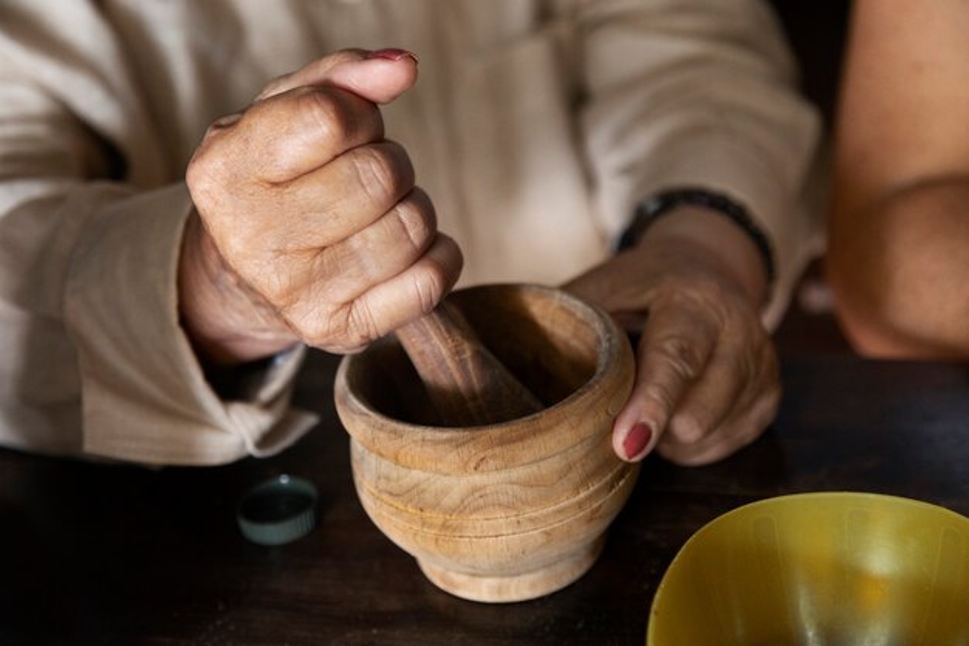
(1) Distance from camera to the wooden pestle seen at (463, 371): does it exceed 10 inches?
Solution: yes
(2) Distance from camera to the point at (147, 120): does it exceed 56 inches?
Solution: no
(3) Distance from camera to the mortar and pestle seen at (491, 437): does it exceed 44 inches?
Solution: no
